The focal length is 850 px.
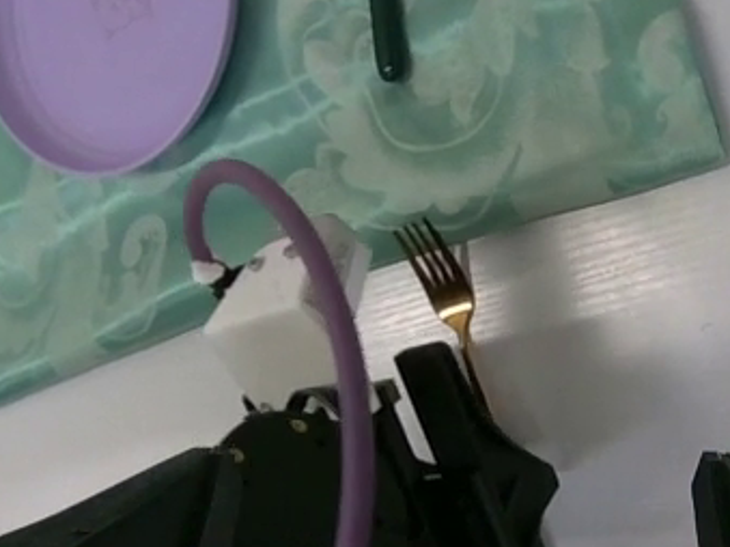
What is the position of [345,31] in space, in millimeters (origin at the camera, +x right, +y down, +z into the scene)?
(-8, -122, 450)

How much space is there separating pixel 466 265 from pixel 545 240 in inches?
1.74

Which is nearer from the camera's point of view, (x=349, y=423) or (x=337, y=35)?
(x=349, y=423)

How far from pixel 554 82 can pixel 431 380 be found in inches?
6.15

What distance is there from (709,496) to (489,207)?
274 millimetres

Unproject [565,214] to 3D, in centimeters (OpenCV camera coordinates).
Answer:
(9.5, -2.8, 39.6)

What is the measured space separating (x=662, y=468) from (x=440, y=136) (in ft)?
0.63

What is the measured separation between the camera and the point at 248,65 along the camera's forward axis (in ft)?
1.58

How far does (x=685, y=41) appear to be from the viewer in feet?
1.16

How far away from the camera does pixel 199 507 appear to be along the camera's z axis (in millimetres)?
142

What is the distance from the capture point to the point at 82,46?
54.4cm

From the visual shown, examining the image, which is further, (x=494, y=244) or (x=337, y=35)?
(x=337, y=35)

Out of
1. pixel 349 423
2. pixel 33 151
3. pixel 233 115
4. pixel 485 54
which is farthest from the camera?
pixel 33 151

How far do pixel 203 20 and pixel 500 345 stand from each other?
0.799 ft

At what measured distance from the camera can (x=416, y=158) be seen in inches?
16.65

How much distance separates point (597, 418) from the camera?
391 millimetres

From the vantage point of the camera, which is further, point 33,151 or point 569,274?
point 33,151

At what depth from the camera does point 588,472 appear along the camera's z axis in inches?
15.52

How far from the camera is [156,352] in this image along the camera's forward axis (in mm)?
539

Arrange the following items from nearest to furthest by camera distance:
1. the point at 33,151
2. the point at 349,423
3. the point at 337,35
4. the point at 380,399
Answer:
1. the point at 349,423
2. the point at 380,399
3. the point at 337,35
4. the point at 33,151

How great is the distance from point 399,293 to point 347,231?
0.11 m

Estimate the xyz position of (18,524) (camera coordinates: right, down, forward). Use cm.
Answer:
(-24.1, 17.7, 61.6)

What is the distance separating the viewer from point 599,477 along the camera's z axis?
0.39 m
